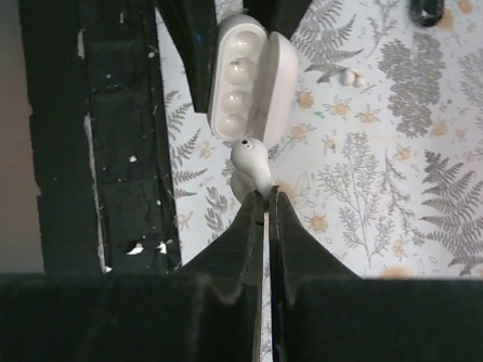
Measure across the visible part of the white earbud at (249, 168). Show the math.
Actual size ≈ 1.1 cm
Opposite edges: (236, 169), (270, 168)
Size in pixels = √((270 - 236)² + (169 - 168)²) = 34 px
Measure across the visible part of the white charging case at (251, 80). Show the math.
Actual size ≈ 4.0 cm
Opposite edges: (214, 75), (296, 87)
Size in pixels = √((296 - 214)² + (87 - 75)²) = 83 px
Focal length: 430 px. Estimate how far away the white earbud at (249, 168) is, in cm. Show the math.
Distance from the camera = focal length · actual size / size in pixels = 430 · 1.1 / 34 = 13.9 cm
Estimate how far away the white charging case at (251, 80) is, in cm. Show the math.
Distance from the camera = focal length · actual size / size in pixels = 430 · 4.0 / 83 = 20.7 cm
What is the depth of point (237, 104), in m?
0.218
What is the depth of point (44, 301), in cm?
3.3
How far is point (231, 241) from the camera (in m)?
0.097
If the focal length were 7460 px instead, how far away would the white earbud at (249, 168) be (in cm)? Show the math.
Distance from the camera = focal length · actual size / size in pixels = 7460 · 1.1 / 34 = 241.4 cm
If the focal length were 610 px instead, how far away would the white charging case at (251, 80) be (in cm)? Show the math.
Distance from the camera = focal length · actual size / size in pixels = 610 · 4.0 / 83 = 29.4 cm
